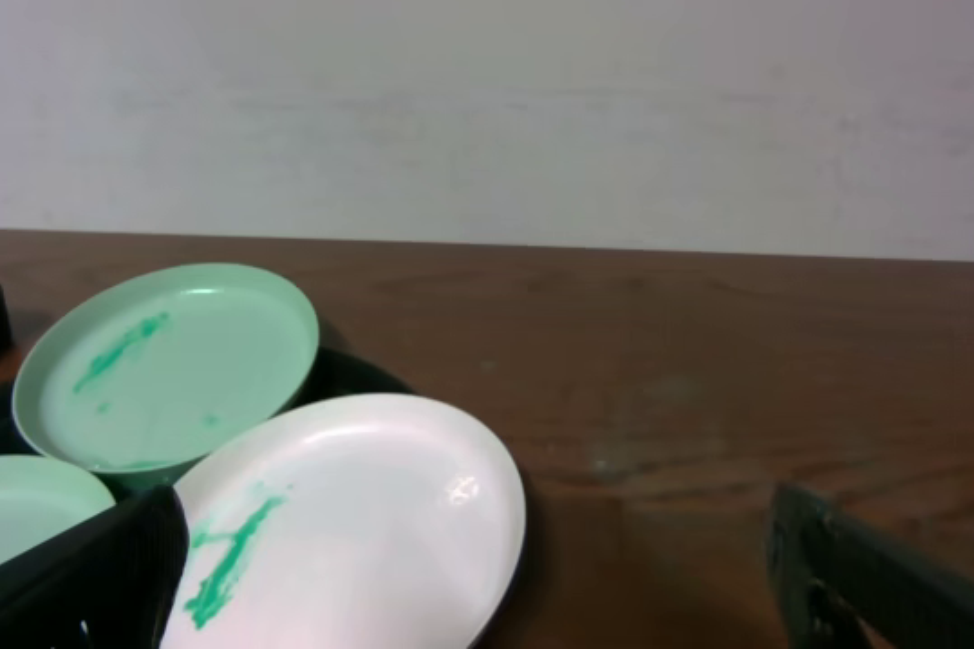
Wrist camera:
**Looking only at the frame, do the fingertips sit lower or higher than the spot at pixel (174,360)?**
lower

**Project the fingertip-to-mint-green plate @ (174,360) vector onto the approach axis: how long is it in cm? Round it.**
29

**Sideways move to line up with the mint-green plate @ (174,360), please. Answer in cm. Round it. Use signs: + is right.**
-20

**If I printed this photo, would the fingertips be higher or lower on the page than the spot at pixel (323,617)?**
higher

